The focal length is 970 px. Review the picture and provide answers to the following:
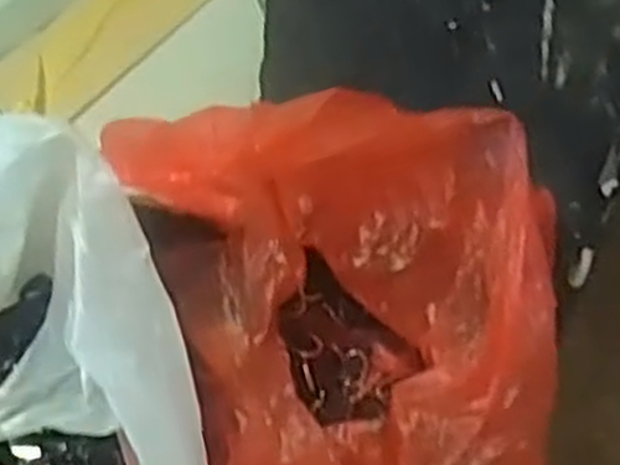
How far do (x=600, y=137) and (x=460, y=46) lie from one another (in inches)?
3.60

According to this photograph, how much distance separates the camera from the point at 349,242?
0.471 m

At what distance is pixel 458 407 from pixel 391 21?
9.74 inches

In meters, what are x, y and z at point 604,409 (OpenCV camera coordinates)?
(0.366, 0.224, 1.329)

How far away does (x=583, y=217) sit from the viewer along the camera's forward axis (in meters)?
0.565

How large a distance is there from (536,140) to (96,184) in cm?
27.0

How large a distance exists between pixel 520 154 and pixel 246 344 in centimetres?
14.1

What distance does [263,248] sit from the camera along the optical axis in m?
0.426

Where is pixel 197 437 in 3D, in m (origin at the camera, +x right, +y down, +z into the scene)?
(-0.049, 0.088, 0.419)

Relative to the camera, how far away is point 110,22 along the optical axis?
1.761 feet

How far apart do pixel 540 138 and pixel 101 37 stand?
0.250 m

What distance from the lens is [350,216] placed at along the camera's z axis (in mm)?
473

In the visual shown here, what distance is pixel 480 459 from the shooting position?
0.429 metres

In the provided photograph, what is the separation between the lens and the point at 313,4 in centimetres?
56.6

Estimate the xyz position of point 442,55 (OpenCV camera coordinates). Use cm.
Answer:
(7.3, -10.1, 57.1)

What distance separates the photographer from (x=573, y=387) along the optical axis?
4.319ft

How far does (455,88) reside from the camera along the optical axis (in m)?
0.564
